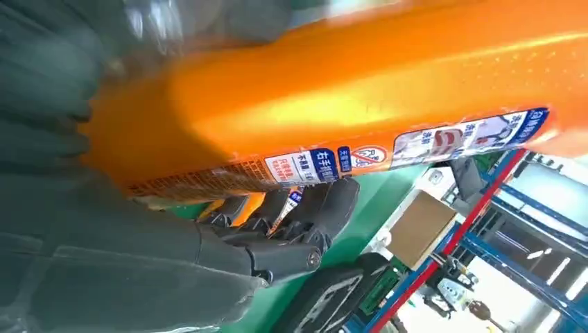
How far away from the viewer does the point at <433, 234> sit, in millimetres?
Around 908 mm

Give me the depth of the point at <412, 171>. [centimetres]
Around 71.3 cm

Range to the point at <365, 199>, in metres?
Around 0.604 m

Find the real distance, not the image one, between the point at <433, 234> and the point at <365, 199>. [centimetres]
Around 43.4 cm

